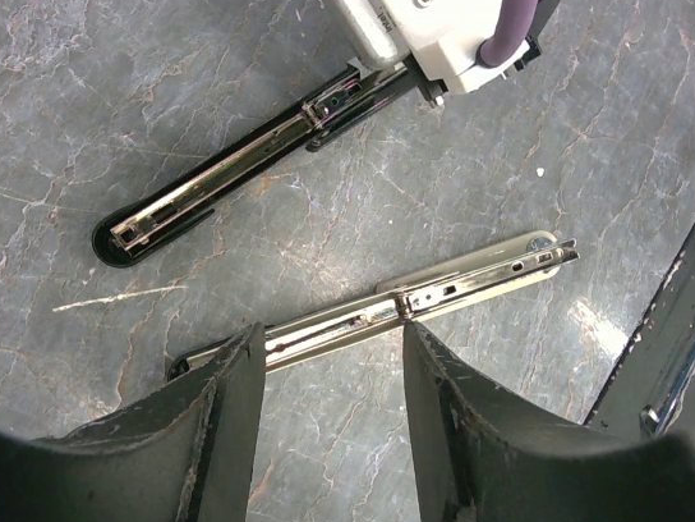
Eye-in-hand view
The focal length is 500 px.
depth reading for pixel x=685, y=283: 17 inches
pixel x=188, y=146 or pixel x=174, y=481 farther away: Pixel x=188, y=146
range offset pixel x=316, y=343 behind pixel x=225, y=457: 8 inches
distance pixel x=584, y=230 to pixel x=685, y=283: 5 inches
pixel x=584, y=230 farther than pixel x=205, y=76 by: 4 inches
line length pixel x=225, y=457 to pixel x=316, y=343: 8 inches
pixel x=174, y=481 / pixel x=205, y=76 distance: 11 inches
